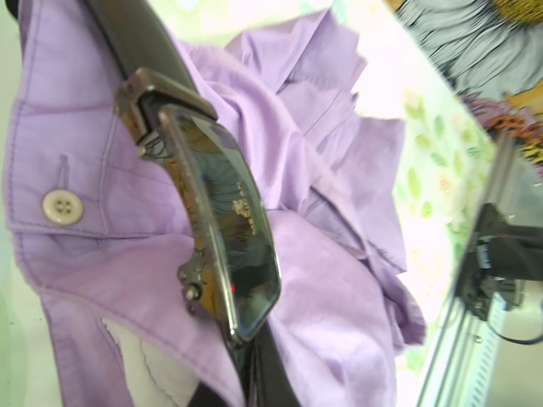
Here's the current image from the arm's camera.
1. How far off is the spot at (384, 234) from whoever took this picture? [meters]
Along the camera's viewing axis, the spot at (384, 234) is 0.313 m out.
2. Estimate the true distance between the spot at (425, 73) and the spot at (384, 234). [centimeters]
From the spot at (425, 73) to the spot at (384, 234) it is 37.8 cm.
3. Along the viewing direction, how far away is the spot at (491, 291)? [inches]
Along the camera's viewing axis, the spot at (491, 291) is 16.9 in out.
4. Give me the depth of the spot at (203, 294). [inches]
From where the picture was taken, the spot at (203, 294) is about 2.6 in away.
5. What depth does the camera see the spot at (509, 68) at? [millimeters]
Along the camera's viewing axis, the spot at (509, 68) is 515 mm out.
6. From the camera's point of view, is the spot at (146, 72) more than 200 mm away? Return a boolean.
False
